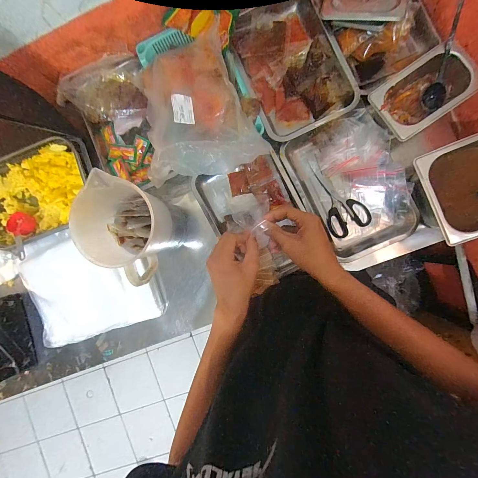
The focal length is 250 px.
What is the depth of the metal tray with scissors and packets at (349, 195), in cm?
56.1
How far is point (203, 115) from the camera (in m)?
0.470
